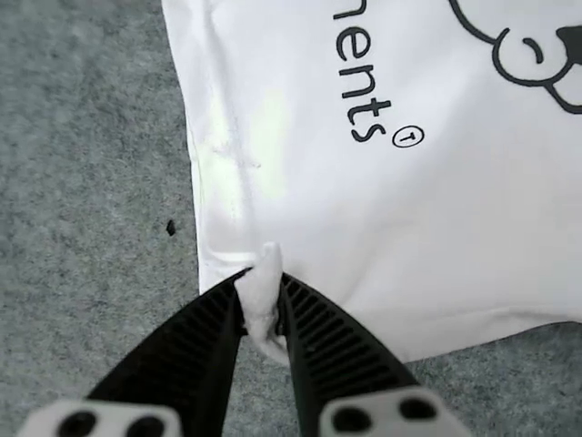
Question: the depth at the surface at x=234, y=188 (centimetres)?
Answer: 17.4 centimetres from the camera.

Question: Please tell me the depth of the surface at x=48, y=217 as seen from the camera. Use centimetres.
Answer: About 19.0 centimetres.

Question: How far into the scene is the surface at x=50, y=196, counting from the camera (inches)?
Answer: Its depth is about 7.4 inches.

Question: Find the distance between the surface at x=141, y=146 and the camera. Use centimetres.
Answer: Depth: 18.0 centimetres.

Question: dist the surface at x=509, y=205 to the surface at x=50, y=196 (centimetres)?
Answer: Around 19.6 centimetres, point to point.

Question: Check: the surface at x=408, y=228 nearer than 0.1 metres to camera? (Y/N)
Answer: N

